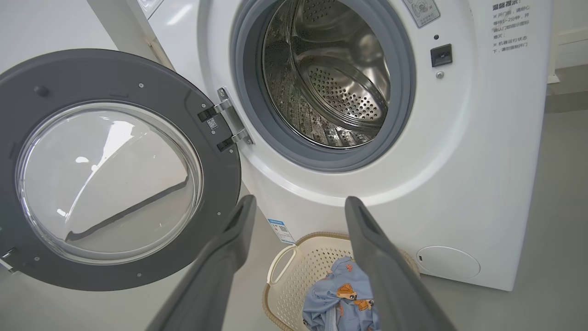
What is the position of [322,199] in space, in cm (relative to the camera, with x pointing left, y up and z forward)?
(-6.6, -7.5, 50.5)

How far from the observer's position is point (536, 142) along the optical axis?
0.239 metres

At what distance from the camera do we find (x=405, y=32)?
260 mm

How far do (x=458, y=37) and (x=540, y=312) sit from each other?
1.576 feet

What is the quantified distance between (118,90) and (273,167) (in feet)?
1.078

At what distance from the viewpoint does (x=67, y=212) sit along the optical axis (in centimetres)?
38.2

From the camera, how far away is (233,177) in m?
0.515

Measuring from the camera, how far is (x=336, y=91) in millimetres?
680

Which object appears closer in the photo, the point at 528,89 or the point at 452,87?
the point at 528,89

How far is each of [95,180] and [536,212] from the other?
0.922 m

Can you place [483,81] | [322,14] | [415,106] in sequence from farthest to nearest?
[322,14] > [415,106] > [483,81]

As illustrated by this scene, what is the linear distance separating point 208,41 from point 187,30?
4.1cm

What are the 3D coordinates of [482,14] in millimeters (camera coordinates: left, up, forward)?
(-179, 143, 203)

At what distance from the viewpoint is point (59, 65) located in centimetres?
33.4

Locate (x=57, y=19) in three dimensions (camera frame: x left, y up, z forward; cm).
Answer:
(114.0, 70.8, 101.7)

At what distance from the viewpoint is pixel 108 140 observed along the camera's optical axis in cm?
38.8

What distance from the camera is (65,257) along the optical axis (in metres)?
0.388

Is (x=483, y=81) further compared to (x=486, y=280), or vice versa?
(x=486, y=280)

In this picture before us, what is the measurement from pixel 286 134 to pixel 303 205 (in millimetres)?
174

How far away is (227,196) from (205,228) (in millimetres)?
85

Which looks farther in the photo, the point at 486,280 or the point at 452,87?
the point at 486,280

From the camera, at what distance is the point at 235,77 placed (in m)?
0.434

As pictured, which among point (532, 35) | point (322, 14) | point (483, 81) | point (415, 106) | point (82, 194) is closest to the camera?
point (532, 35)
